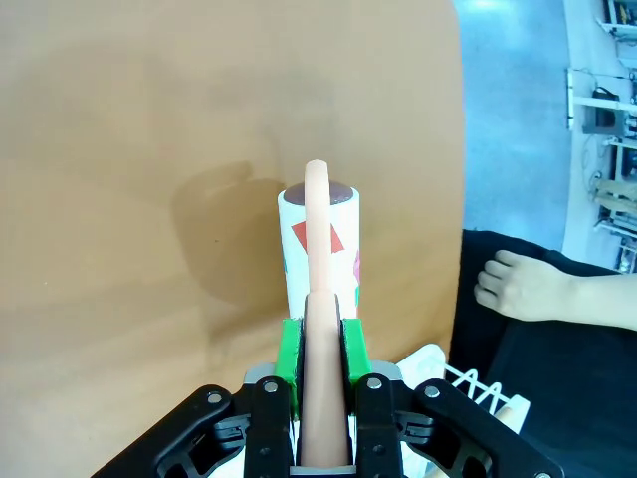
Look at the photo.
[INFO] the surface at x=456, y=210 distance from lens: 14 inches
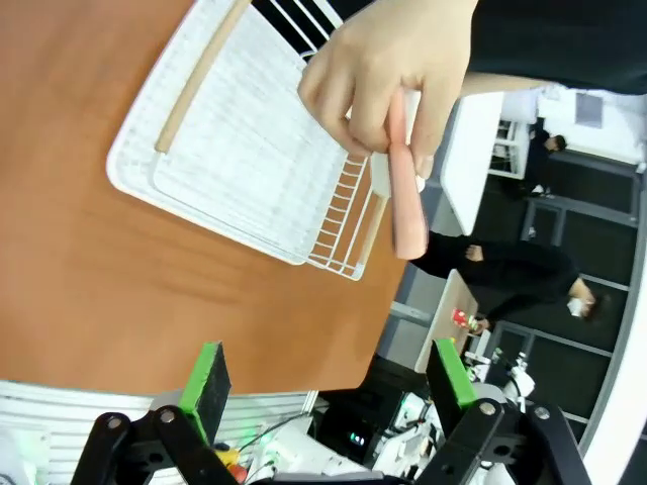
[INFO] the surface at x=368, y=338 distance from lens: 41 inches
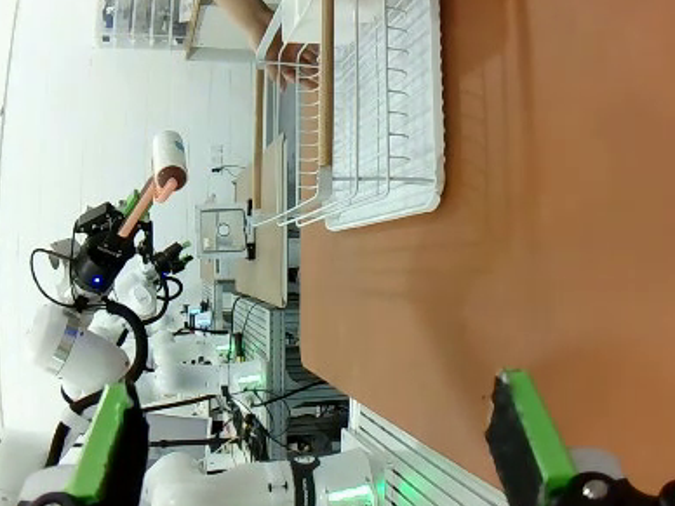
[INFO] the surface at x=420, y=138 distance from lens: 31 inches
